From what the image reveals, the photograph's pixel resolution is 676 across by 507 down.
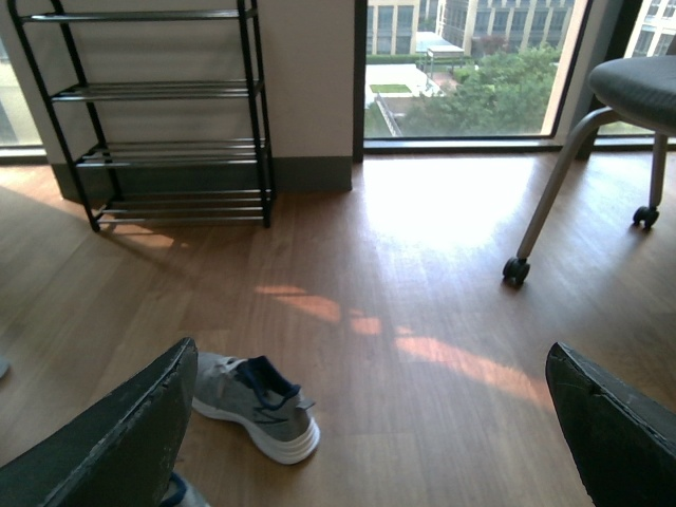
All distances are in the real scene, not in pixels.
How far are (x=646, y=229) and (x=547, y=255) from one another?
0.36 meters

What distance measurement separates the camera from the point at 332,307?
0.88 metres

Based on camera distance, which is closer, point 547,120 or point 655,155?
point 655,155

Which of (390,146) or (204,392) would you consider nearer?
(204,392)

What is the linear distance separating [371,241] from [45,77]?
100.0cm

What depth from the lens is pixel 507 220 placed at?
1228 mm

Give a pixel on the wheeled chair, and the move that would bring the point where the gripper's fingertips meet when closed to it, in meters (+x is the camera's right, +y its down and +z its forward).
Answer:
(623, 117), offset (0.469, -0.258, 0.595)

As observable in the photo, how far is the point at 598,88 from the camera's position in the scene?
74.1 cm

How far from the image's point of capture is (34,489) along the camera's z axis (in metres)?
0.06

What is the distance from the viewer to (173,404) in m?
0.09

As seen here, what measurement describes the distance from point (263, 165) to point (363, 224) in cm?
32.5

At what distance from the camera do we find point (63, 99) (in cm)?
103.9

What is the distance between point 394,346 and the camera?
0.79 metres

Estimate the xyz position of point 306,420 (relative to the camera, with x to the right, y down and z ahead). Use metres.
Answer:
(-0.045, 0.231, 0.597)

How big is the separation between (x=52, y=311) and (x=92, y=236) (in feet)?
1.04

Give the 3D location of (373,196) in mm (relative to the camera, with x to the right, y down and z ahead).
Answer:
(113, -198, 1356)

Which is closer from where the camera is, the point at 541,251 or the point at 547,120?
the point at 541,251

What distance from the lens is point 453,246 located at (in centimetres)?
109.2
